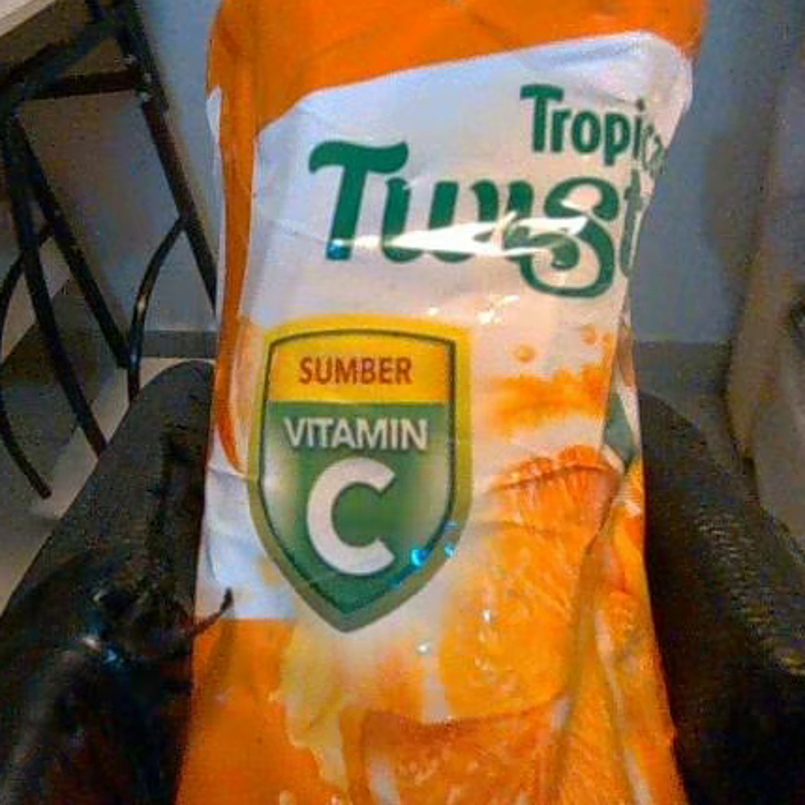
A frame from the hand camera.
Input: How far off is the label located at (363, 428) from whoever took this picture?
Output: About 6 centimeters.
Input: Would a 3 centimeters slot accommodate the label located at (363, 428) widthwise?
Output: Yes.
